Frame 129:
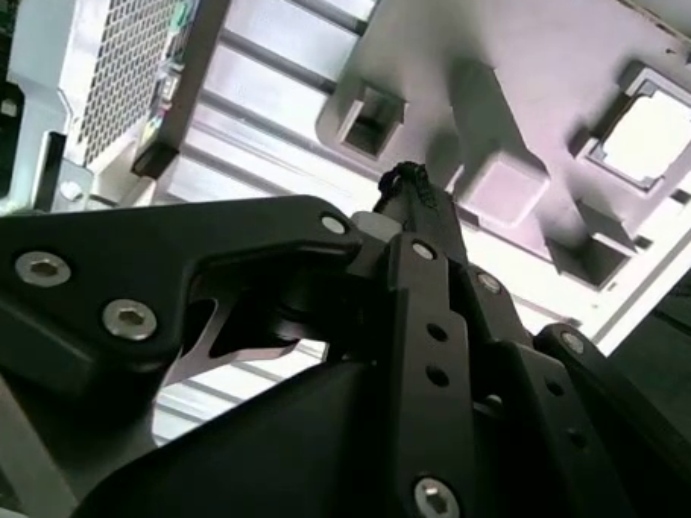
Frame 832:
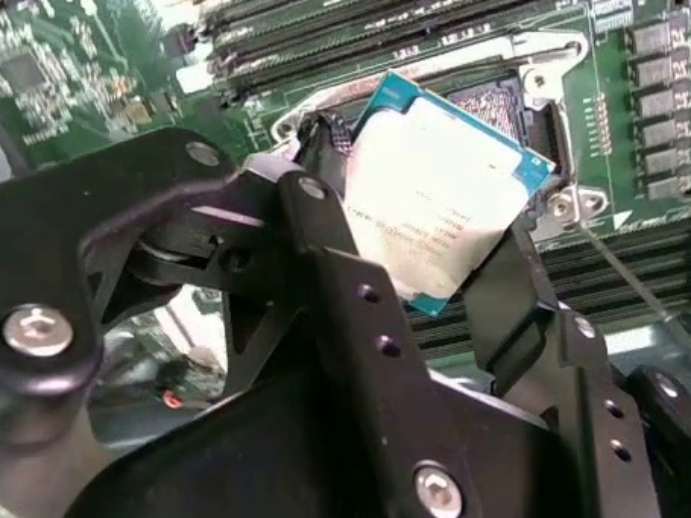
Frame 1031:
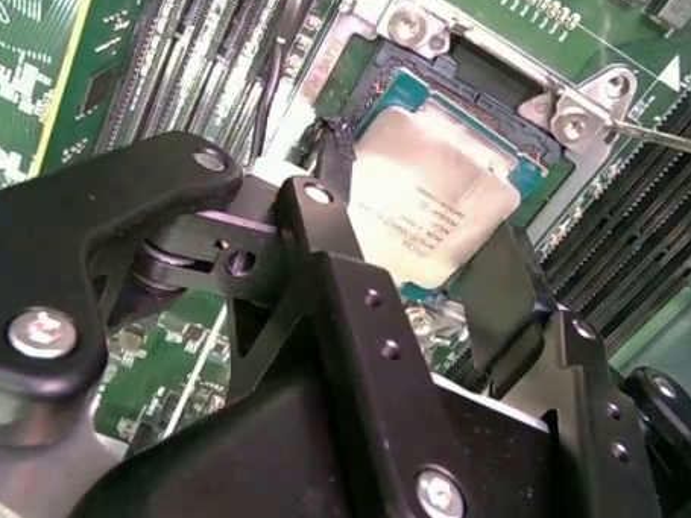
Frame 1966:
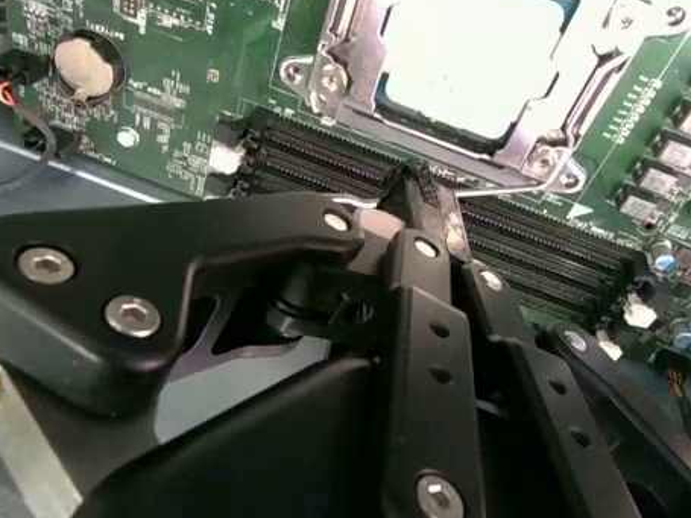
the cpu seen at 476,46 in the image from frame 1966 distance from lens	0.165 meters.
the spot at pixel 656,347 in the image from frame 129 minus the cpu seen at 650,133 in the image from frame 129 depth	1.135 meters.
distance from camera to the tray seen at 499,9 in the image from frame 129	0.325 meters.
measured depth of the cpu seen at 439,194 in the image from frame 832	0.147 meters.
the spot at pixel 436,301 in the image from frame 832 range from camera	0.165 meters.
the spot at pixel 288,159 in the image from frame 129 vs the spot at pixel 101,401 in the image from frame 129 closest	The spot at pixel 101,401 in the image from frame 129.
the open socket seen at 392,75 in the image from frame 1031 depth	0.141 meters.
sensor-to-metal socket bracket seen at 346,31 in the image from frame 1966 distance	0.172 meters.
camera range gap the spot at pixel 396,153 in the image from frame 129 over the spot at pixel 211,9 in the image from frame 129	0.050 meters.
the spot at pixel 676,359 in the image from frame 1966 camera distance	0.229 meters.
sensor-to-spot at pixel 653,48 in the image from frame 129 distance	0.328 meters.
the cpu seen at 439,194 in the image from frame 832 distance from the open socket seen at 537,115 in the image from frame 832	0.067 meters.
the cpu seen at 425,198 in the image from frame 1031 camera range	0.149 meters.
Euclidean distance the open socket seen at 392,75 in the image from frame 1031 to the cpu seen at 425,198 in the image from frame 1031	0.031 meters.
